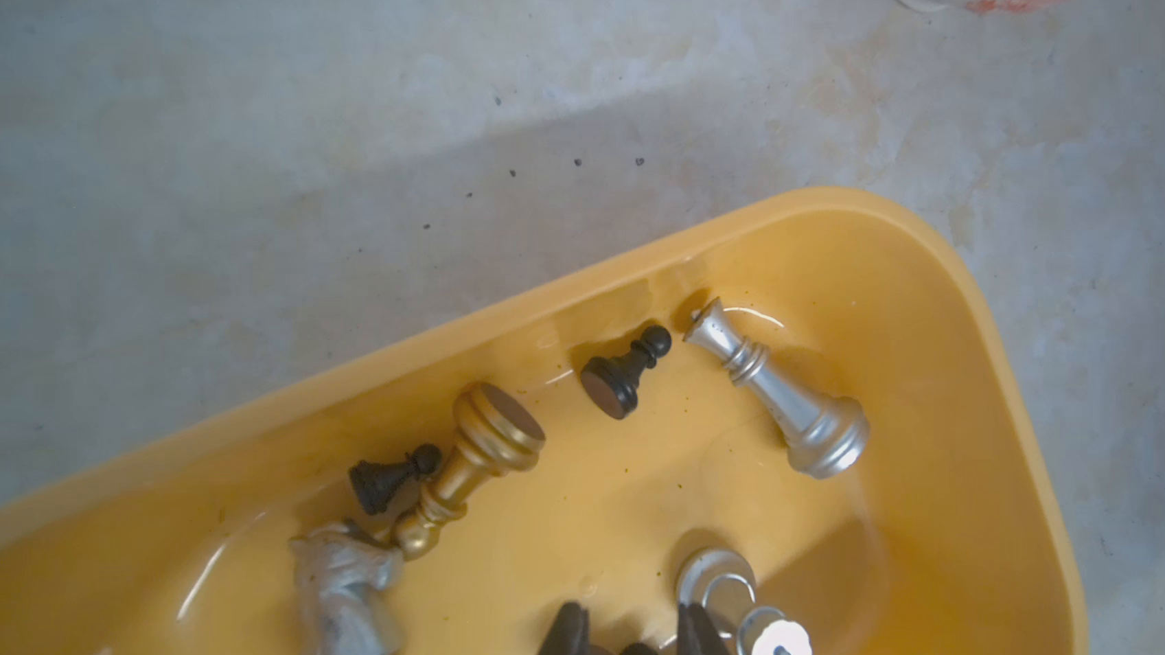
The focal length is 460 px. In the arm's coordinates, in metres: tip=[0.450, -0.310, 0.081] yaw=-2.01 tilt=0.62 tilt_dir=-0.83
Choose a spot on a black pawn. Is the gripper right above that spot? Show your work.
Black pawn: at (611, 375)
Spot straight below the gripper: (569, 533)
Gap right in the picture ≈ 0.011 m
Gap up in the picture ≈ 0.047 m
Picture right, in the arm's axes = (cos(yaw), sin(yaw)) = (cos(-2.01), sin(-2.01)) = (-0.425, -0.905)
Picture up, in the arm's axes = (-sin(yaw), cos(yaw)) = (0.905, -0.425)
Move = gap right · picture right + gap up · picture up = 0.011 · (-0.425, -0.905) + 0.047 · (0.905, -0.425) = (0.038, -0.030) m
Goal = tip + move = (0.450, -0.310) + (0.038, -0.030) = (0.488, -0.340) m
Length of the move = √(0.038² + (-0.030)²) = 0.048 m
Lined up (within 0.02 m)? 0.048 ≥ 0.02, so no
